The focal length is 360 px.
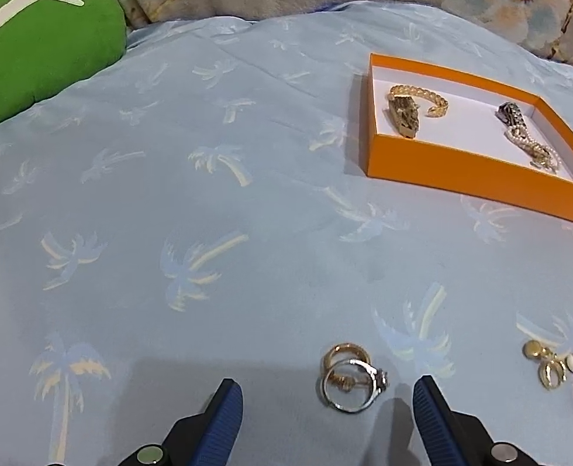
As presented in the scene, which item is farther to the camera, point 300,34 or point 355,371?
point 300,34

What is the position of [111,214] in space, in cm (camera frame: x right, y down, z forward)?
(-10.4, -1.4, 19.7)

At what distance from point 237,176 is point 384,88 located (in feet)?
0.710

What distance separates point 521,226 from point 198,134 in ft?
0.778

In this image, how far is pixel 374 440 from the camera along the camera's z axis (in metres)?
0.108

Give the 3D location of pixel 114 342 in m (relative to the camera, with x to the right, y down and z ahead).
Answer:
(-0.075, 0.043, 0.136)

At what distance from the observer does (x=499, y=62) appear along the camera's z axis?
389 mm

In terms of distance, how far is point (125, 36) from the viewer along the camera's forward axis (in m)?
0.471

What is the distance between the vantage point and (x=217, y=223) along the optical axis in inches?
7.47

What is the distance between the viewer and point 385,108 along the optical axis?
1.012ft

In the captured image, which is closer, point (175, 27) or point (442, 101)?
point (442, 101)

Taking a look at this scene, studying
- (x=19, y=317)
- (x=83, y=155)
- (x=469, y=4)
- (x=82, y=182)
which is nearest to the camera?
(x=19, y=317)

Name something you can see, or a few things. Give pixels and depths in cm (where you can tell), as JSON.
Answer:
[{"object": "silver chain", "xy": [524, 133]}, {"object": "orange box", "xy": [478, 175], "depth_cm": 20.5}, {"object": "blue palm-print cloth", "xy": [150, 236], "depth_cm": 18.3}, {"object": "gold bracelet", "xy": [413, 104]}, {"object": "green cushion", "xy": [16, 54]}]

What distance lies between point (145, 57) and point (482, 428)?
19.14 inches

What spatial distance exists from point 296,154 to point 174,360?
6.23 inches

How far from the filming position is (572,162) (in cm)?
25.9

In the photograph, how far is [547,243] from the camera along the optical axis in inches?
7.36

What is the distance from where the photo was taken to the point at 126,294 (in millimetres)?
155
